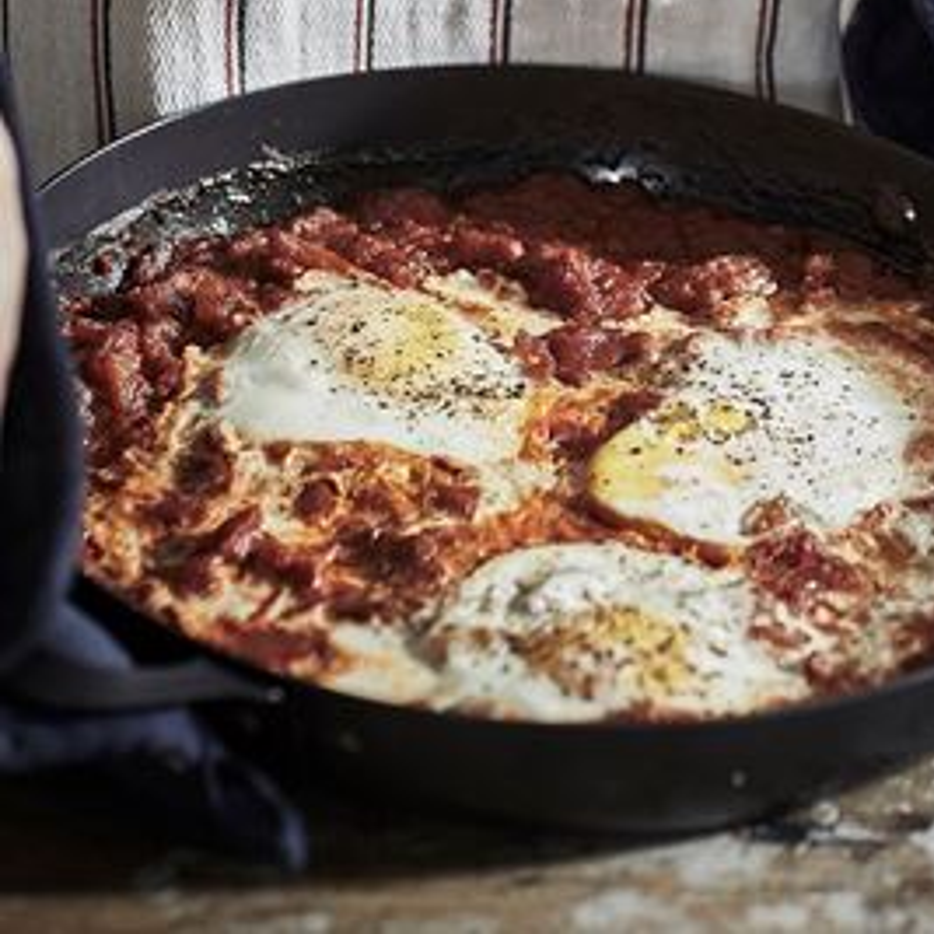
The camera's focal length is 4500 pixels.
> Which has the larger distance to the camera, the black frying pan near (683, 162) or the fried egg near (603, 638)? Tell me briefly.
It's the black frying pan.
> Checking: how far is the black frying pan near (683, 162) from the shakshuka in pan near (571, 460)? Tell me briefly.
I get 15.3 cm.
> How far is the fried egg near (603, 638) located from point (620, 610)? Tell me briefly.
That's roughly 1.2 cm.
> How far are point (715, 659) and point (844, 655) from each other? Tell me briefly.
It comes to 3.0 cm.
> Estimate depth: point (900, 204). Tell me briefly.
It's about 118.4 cm away.
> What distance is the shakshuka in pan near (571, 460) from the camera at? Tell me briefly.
About 108.1 cm from the camera.
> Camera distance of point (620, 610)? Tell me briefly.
Depth: 101.4 cm.
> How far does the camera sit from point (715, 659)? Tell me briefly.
Roughly 100.6 cm.
